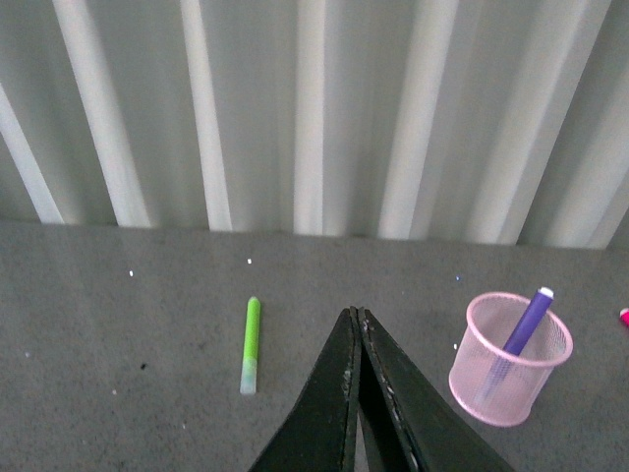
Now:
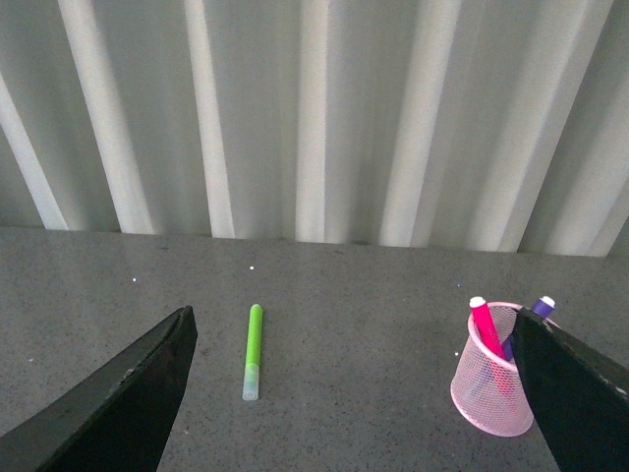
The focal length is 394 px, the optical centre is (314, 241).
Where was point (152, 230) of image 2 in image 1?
[149, 223]
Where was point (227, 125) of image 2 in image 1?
[223, 117]
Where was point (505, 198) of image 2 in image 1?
[504, 190]
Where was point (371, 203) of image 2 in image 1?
[369, 195]
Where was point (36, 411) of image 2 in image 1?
[33, 405]
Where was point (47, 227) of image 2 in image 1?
[43, 221]
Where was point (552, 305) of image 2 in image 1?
[551, 297]
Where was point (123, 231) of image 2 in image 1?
[119, 225]
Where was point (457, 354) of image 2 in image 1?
[455, 346]
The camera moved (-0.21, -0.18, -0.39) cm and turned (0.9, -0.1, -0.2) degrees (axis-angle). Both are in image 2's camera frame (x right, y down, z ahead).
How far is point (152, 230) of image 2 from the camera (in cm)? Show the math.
Same point in image 1: (149, 223)
Lens distortion: small
With the camera's turn undone = (149, 223) rotated by (-0.9, 0.1, 0.2) degrees = (150, 229)
Parallax in x = 150 - 152 = -2 px, too small to triangulate
Estimated depth ≈ 66.9 cm
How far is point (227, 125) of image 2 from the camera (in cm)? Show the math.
Same point in image 1: (223, 117)
Lens distortion: small
With the camera's turn undone = (223, 117) rotated by (-0.9, 0.1, 0.2) degrees = (225, 124)
Parallax in x = 225 - 227 = -2 px, too small to triangulate
Estimated depth ≈ 55.5 cm
